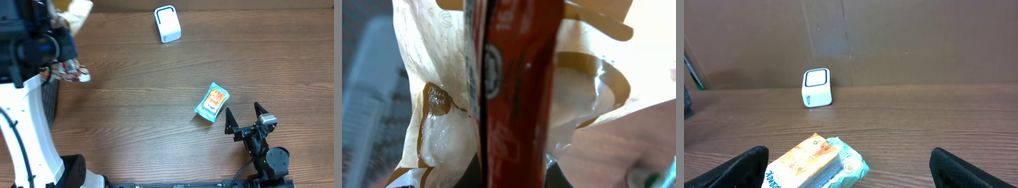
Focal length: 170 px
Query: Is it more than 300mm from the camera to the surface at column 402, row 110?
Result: yes
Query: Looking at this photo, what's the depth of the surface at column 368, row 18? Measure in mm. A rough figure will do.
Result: 435mm
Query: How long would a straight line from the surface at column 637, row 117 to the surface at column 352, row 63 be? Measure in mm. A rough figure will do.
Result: 801mm
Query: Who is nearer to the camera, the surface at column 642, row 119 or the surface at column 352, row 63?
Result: the surface at column 352, row 63
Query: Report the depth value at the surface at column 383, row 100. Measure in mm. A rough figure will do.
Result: 429mm
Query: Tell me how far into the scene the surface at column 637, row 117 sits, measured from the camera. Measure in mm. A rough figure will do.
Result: 505mm
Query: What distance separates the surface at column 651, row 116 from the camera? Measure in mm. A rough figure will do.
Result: 508mm
